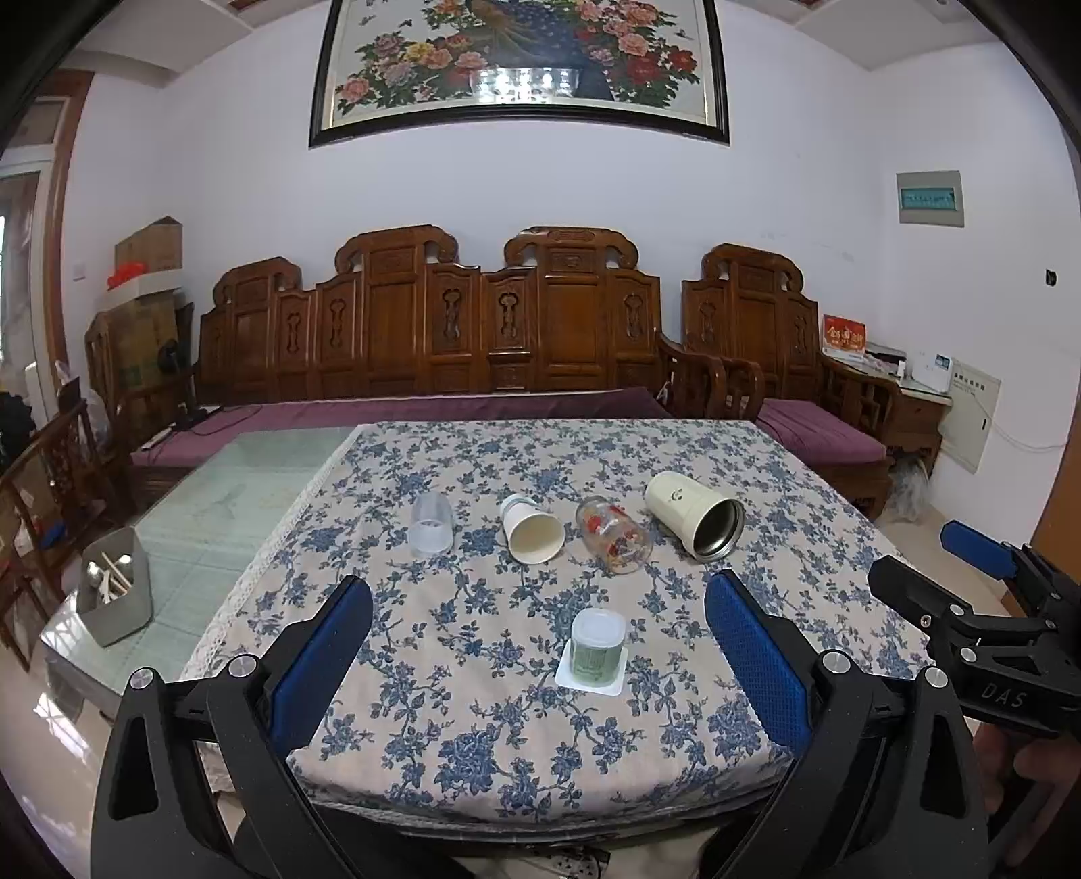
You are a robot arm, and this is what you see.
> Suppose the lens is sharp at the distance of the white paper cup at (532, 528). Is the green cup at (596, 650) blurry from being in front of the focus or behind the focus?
In front of the focus
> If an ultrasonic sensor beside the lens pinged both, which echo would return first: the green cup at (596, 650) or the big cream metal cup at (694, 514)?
The green cup
